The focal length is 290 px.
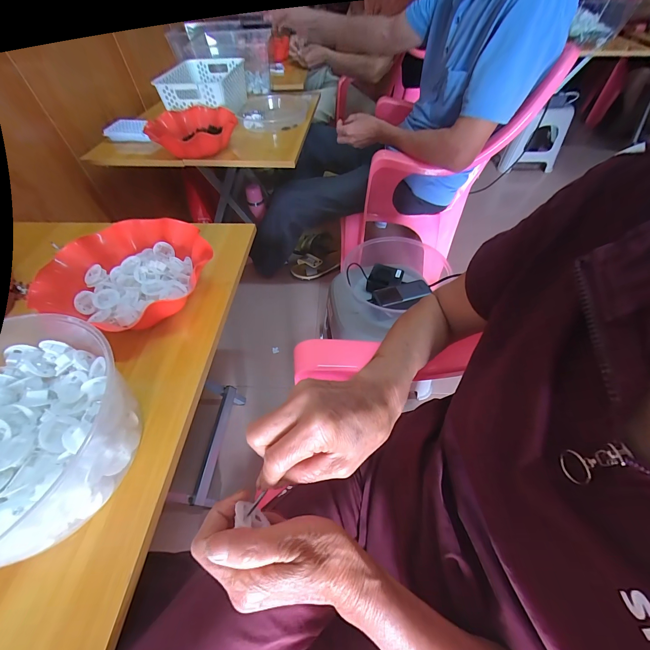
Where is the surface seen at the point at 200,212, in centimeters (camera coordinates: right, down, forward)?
(-59.9, -53.9, 137.4)

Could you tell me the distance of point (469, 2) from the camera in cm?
64.5

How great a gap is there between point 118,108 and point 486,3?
4.100 feet

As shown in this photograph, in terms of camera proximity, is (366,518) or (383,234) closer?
(366,518)

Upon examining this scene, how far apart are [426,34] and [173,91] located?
2.349 feet

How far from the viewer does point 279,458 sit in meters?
0.190

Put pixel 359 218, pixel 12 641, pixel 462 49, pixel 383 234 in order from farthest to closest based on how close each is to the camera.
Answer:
pixel 383 234 → pixel 359 218 → pixel 462 49 → pixel 12 641

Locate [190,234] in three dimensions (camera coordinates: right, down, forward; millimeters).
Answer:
(-219, -146, 464)

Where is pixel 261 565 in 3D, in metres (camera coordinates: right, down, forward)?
(-0.038, 0.145, 0.172)

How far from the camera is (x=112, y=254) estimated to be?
1.517 ft

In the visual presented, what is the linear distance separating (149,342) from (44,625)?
0.904 feet

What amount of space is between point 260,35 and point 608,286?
144.7cm

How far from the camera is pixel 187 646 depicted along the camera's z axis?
22.4 cm

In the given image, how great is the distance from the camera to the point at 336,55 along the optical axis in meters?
1.118

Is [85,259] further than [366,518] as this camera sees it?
Yes

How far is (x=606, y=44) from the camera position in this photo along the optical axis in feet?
4.892

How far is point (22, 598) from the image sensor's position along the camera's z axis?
23.8 centimetres

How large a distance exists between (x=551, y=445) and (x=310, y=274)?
103.4 cm

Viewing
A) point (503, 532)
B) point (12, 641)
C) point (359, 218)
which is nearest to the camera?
point (503, 532)

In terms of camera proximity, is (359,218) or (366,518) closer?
(366,518)

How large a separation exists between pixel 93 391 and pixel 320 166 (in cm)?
102.3

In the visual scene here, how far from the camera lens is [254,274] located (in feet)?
3.891

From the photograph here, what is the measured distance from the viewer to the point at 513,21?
55.8 centimetres
